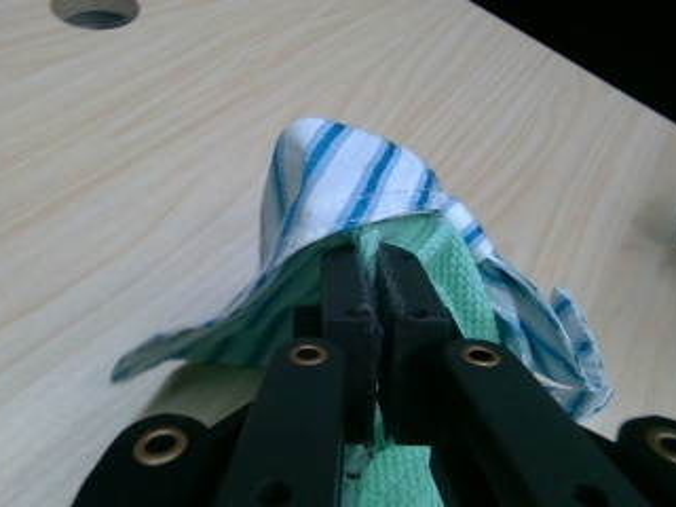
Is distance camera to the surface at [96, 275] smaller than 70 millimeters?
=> No.
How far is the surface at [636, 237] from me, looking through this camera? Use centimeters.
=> About 27.4 centimeters.
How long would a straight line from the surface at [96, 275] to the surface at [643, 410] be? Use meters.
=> About 0.245 meters.
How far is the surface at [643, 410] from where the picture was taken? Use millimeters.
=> About 209 millimeters.
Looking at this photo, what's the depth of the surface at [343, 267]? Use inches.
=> About 3.7 inches.
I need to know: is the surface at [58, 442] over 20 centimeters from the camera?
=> No.
